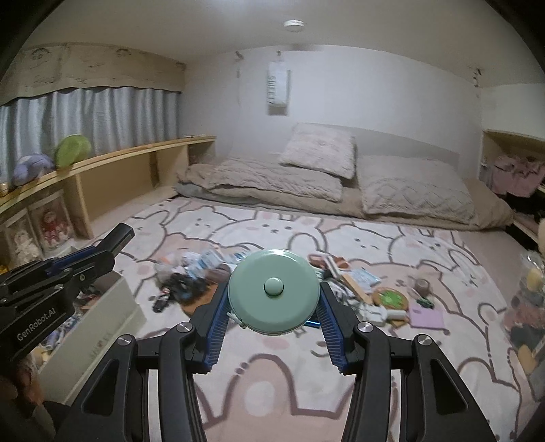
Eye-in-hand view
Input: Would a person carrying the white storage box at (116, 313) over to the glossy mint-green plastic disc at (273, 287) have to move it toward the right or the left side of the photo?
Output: right
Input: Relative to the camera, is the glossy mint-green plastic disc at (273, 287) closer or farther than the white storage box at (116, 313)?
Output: closer
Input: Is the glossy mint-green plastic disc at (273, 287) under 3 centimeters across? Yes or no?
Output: no
